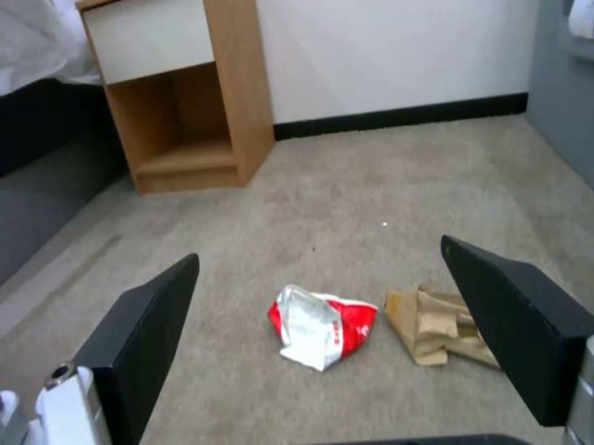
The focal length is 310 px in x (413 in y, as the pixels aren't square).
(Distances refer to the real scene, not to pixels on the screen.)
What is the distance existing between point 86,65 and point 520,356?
3.567 ft

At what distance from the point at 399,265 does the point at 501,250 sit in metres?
0.173

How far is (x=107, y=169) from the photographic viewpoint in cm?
114.0

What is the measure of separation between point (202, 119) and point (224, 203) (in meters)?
0.466

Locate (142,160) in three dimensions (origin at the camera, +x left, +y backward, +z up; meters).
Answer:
(0.512, -1.012, 0.146)

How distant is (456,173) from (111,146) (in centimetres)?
118.5

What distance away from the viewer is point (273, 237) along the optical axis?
0.678 m

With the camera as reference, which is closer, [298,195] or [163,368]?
[163,368]

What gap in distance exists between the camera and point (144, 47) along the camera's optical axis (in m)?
0.810

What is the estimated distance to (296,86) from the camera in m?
1.078

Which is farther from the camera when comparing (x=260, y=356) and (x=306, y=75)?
(x=306, y=75)

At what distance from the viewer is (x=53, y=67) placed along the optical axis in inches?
29.95

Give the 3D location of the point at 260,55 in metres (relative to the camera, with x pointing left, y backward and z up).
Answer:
(0.121, -1.032, 0.414)

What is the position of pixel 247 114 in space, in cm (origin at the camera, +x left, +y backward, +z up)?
(14.9, -93.4, 23.9)

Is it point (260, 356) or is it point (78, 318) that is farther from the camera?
point (78, 318)

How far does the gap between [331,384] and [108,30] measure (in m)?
0.880

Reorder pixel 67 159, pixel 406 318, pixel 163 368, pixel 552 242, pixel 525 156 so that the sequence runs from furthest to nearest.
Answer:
1. pixel 67 159
2. pixel 525 156
3. pixel 552 242
4. pixel 406 318
5. pixel 163 368

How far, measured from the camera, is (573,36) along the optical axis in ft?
1.928

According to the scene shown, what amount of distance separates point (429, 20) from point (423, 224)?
1.847ft

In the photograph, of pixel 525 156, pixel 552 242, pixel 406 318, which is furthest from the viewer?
pixel 525 156

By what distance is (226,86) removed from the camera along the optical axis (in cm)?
81.2

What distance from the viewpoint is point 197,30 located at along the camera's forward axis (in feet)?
2.493

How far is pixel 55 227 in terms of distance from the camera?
895 millimetres
